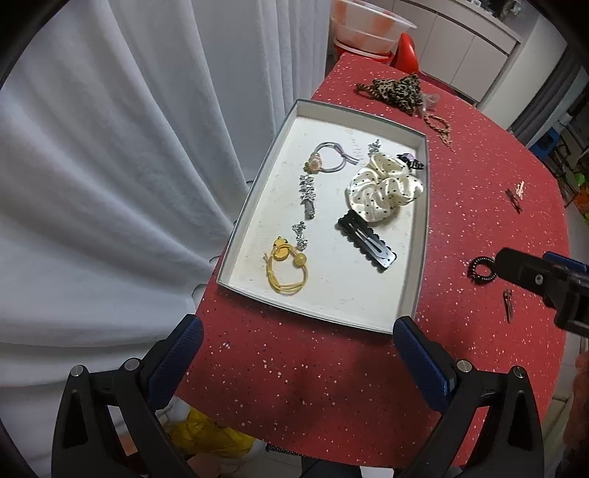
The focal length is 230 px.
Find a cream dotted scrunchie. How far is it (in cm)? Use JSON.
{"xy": [384, 189], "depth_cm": 23.1}
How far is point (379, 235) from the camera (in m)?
0.260
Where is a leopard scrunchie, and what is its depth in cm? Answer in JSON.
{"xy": [399, 90], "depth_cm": 30.6}
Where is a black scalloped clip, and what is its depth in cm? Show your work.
Pixel: (366, 241)
Opposite edges: (344, 215), (391, 264)
Size in pixels = √((391 - 344)² + (264 - 215)²) = 68 px
Physical size ≈ 7.8 cm
Distance from the camera = focal length · physical size / size in pixels = 230 · 7.8 / 68 = 26.4 cm
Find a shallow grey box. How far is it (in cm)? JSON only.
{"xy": [419, 265], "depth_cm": 22.6}
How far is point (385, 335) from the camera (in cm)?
23.2
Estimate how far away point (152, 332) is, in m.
0.417
